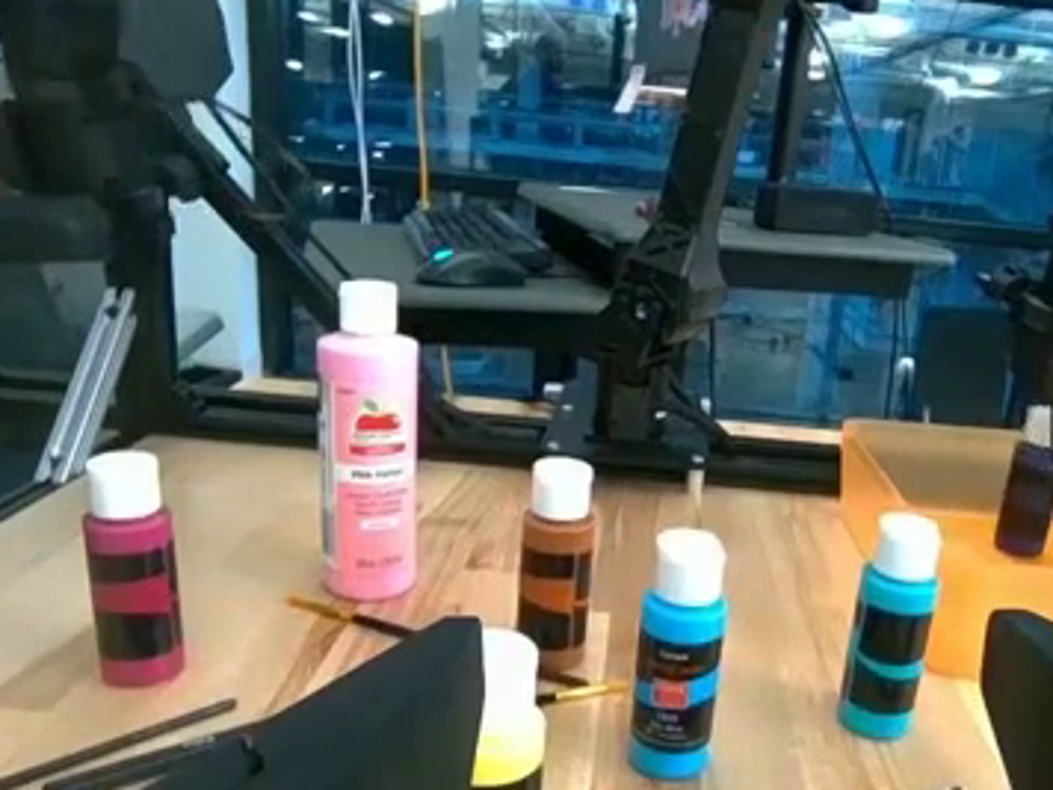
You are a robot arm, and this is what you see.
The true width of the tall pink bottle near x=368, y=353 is 4.6 cm.
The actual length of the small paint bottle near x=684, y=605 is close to 10.2 cm.
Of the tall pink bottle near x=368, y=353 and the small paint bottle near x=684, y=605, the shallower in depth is the small paint bottle.
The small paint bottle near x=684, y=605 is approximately 3.2 cm in width.
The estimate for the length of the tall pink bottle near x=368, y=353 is 16.4 cm.
